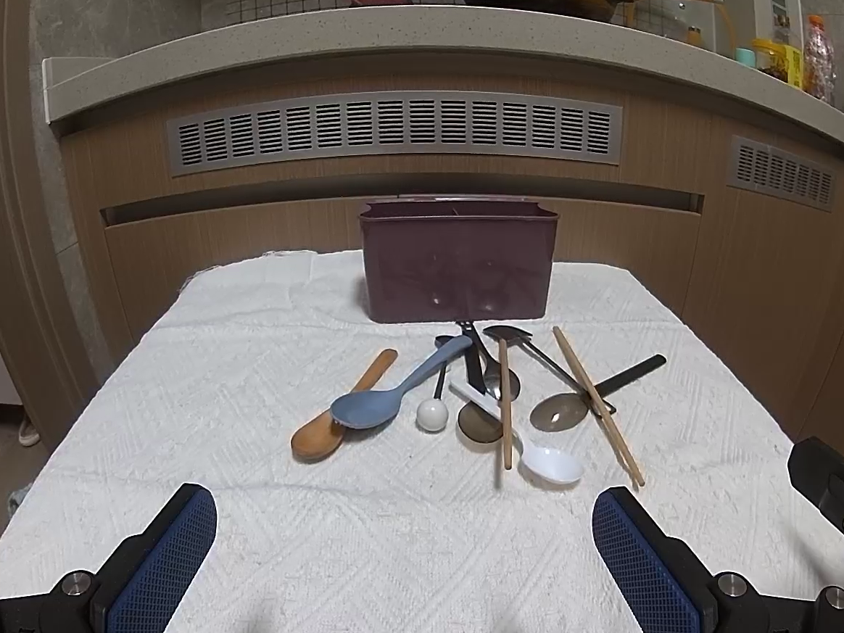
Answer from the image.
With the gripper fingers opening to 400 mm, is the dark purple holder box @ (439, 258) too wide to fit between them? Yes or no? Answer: no
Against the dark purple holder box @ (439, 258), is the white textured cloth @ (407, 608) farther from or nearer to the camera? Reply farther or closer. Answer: closer
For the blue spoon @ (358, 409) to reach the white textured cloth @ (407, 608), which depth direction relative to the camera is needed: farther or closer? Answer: closer
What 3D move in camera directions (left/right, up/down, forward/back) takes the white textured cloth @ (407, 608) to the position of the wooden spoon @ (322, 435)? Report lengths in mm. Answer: left by 55 mm / up by 68 mm / forward by 99 mm
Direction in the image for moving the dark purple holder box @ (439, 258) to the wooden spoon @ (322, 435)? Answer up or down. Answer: down
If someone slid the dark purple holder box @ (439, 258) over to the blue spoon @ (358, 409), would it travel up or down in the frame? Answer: down
